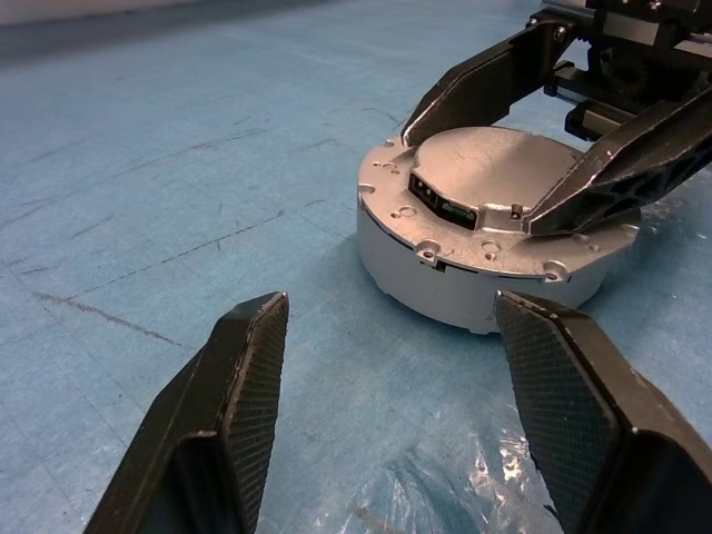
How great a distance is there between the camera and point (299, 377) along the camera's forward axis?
0.14 metres

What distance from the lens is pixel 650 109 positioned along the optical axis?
0.13 metres

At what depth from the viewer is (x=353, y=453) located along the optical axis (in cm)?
11.7

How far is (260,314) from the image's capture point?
90mm

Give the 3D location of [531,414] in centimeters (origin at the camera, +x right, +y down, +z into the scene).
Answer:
(3.7, 3.1, 9.4)

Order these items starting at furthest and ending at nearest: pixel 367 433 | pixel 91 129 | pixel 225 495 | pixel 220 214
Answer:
pixel 91 129 > pixel 220 214 > pixel 367 433 > pixel 225 495

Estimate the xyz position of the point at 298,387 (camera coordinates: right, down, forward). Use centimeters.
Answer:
(-1.8, 3.6, 13.2)

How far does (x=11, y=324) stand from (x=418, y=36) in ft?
1.49

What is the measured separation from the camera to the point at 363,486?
11.0cm

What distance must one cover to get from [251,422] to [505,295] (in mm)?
69

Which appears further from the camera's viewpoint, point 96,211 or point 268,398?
point 96,211

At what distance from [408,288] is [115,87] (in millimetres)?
312

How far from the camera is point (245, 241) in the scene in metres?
0.19

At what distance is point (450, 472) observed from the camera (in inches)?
4.45

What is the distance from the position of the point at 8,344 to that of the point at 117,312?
0.03m

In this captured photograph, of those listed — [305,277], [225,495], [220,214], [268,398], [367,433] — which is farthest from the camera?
[220,214]

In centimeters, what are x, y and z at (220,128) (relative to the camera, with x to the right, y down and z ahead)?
(-8.6, -9.0, 27.5)

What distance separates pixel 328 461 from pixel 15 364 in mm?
106

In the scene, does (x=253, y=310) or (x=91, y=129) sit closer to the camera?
(x=253, y=310)

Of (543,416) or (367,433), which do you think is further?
(367,433)

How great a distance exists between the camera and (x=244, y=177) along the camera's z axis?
0.23m

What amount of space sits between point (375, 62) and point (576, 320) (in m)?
0.37

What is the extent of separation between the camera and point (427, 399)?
12.9 cm
